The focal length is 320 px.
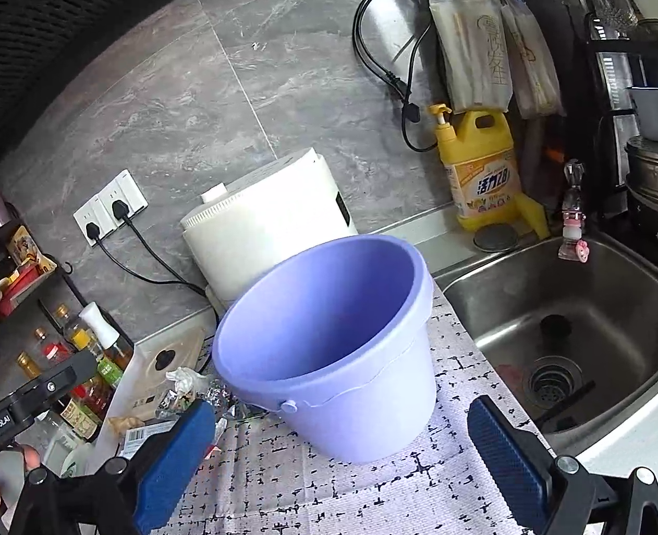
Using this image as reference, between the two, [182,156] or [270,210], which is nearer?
[270,210]

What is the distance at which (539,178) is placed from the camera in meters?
0.524

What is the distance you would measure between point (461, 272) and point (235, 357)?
14.58 inches

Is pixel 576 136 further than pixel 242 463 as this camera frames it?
Yes

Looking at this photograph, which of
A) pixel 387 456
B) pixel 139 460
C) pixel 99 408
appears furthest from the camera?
pixel 99 408

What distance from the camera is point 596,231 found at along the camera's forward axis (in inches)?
16.07

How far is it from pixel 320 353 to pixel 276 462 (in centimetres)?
14.4

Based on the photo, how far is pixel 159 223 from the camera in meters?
0.563

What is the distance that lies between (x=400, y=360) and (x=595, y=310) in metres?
0.479

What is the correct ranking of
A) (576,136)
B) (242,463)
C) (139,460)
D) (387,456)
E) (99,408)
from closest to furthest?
(139,460) < (387,456) < (242,463) < (576,136) < (99,408)

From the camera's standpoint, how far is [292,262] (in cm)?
34.6

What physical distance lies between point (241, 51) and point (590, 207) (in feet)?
2.124

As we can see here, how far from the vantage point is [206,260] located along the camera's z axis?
1.245ft

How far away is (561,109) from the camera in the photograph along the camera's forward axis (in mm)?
415

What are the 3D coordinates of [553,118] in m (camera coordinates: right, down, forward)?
(0.411, -0.296, 0.444)

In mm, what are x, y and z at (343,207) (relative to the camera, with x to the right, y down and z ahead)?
(19, -80, 427)

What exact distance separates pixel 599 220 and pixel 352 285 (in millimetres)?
455

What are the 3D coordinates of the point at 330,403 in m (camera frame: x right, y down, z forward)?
(0.000, 0.089, 0.197)

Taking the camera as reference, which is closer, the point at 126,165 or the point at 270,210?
the point at 270,210

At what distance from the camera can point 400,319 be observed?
0.195m

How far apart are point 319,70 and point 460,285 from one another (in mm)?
430

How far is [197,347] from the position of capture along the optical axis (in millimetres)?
580

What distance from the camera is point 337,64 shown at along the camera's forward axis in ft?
1.559
